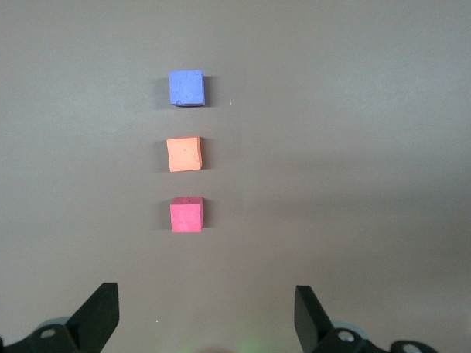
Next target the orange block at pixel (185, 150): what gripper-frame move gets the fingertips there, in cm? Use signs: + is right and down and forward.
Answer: -6.8, -9.9, 41.9
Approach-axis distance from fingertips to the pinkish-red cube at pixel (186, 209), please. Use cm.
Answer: 43.5
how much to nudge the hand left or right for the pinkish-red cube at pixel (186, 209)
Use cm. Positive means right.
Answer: -6.9
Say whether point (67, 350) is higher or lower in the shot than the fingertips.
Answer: lower
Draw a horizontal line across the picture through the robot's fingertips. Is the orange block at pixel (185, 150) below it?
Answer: no
